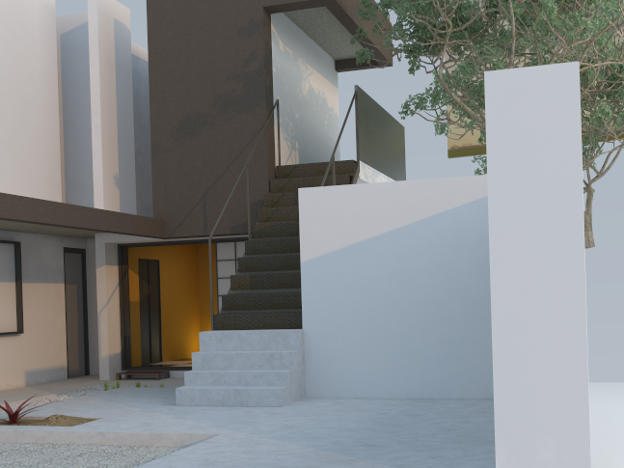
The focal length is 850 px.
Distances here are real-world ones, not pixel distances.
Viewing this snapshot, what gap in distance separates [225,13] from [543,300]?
28.0ft

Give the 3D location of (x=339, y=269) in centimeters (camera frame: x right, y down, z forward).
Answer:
(29, 38, 900)

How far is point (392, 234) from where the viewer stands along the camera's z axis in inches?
348

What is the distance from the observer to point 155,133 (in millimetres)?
12161

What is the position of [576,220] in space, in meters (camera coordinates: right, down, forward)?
(1.37, -0.07, 4.43)

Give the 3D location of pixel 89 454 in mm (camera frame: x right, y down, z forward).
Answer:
(-1760, 1734, 6616)

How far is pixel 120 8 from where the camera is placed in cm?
1358

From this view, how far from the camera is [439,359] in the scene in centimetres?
861

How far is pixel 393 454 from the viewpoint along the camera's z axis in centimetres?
562

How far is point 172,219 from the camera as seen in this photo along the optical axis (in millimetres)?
12004

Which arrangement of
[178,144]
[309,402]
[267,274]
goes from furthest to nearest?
1. [178,144]
2. [267,274]
3. [309,402]

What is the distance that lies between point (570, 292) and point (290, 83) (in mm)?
8845

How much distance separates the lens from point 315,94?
45.7 feet

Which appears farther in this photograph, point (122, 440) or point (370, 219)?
point (370, 219)

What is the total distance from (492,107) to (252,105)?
7.43m

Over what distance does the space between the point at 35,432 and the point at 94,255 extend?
6.64m

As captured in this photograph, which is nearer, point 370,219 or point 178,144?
point 370,219

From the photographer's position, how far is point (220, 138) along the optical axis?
11854 mm

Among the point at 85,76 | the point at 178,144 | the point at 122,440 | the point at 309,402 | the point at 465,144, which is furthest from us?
the point at 465,144

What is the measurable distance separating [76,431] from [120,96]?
24.3 feet

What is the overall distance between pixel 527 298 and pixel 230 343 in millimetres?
5150

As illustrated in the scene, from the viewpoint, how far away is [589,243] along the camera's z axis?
16.5m

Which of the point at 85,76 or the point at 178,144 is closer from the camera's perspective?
the point at 178,144
